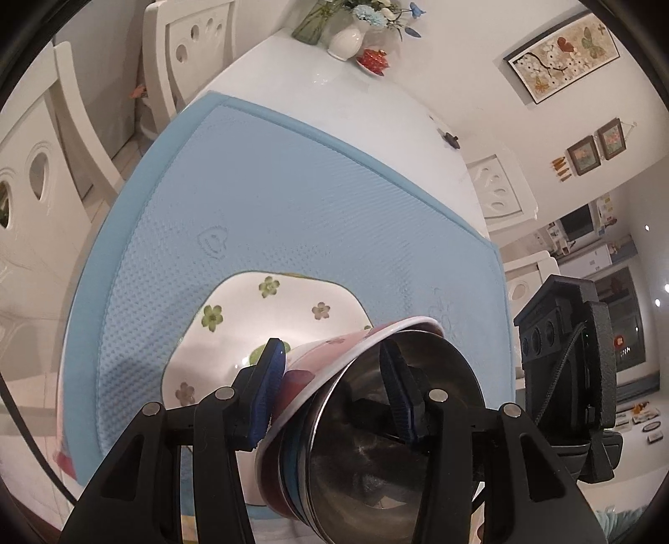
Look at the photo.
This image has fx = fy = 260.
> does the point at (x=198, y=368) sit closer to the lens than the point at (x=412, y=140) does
yes
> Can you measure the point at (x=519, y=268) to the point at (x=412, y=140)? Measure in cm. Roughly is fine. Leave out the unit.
44
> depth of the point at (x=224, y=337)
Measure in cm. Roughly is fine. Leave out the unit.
16
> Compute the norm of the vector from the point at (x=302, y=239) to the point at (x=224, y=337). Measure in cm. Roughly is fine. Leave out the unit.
14
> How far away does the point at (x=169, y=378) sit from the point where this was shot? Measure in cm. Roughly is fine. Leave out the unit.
12
